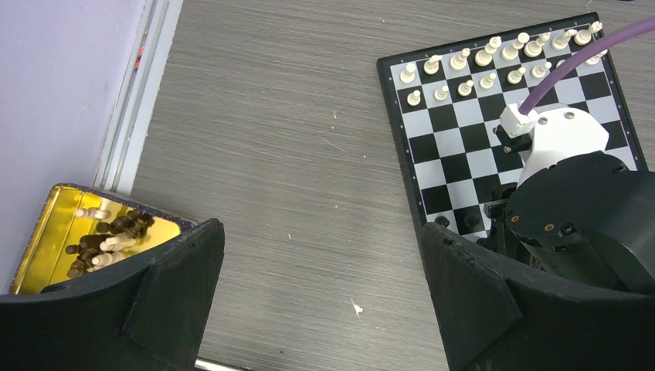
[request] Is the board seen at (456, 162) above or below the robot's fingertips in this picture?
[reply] Above
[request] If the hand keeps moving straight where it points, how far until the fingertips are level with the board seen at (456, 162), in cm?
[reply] 19.9 cm
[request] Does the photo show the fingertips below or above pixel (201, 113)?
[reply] Below
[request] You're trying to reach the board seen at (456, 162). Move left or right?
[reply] Right
